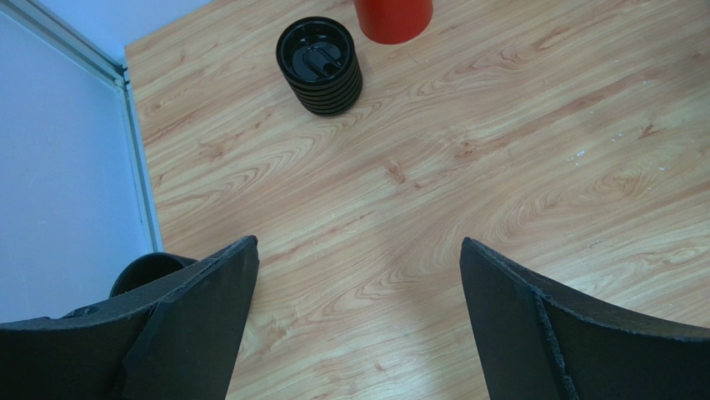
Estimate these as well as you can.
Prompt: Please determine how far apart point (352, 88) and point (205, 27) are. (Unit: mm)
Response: They're about 316 millimetres apart.

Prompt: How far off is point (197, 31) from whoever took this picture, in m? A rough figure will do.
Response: Estimated at 0.58 metres.

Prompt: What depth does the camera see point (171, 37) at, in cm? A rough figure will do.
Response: 59 centimetres.

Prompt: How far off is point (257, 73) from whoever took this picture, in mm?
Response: Depth: 531 millimetres.

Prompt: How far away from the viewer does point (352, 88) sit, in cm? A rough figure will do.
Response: Estimated at 44 centimetres.

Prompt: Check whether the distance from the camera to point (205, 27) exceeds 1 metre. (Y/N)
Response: N

